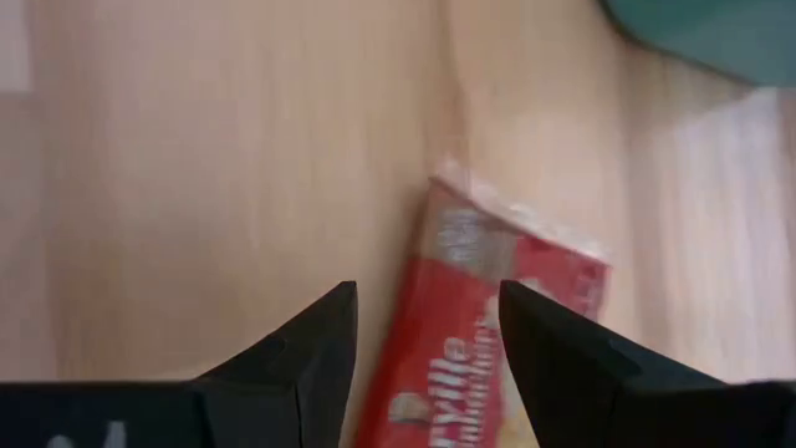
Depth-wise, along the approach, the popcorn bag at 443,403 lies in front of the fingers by 16 mm.
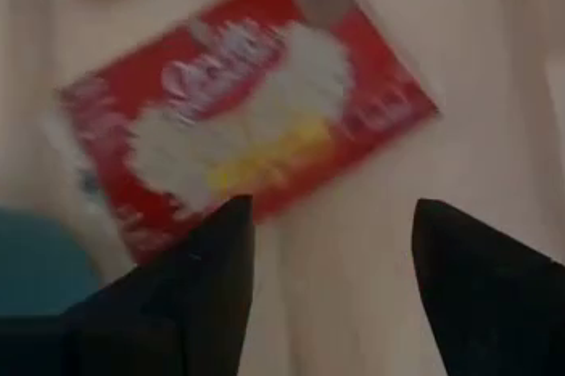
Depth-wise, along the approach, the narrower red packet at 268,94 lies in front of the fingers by 150 mm.
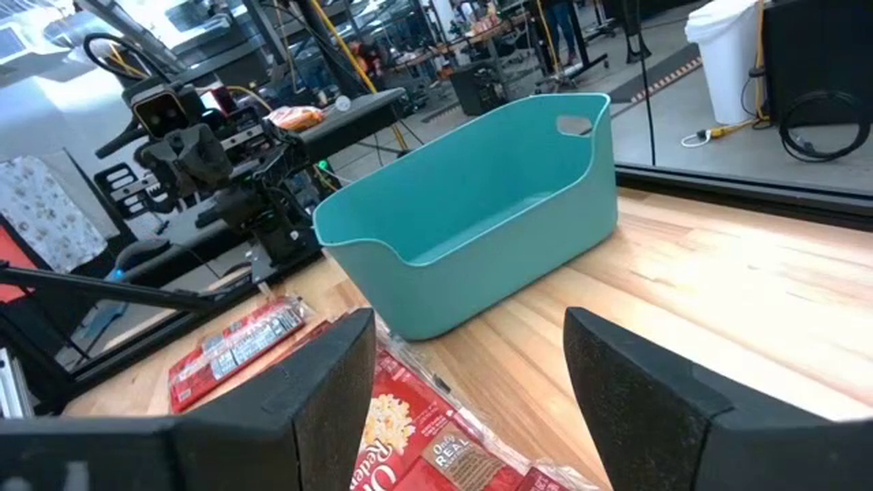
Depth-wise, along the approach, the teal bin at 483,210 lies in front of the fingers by 416 mm.
